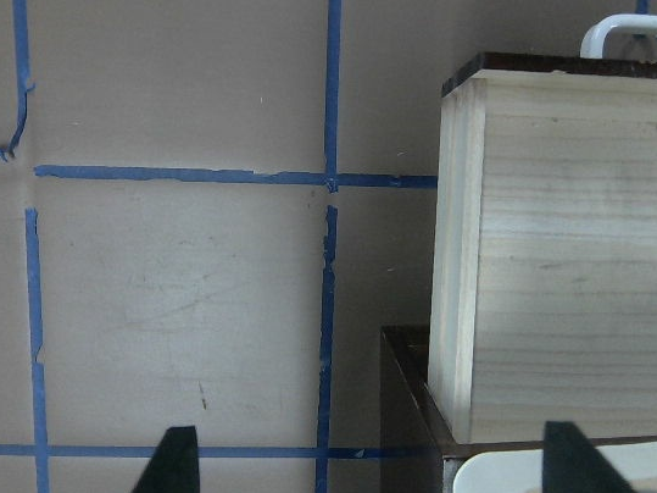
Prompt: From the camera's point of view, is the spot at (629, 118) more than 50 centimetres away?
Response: No

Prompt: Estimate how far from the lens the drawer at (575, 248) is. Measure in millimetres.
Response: 358 millimetres

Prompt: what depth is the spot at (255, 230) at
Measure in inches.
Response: 18.2 inches

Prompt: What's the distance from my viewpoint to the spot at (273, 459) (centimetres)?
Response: 49.6 centimetres

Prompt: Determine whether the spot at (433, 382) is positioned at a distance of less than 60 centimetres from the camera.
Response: Yes

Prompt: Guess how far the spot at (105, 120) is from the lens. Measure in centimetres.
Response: 44.2 centimetres

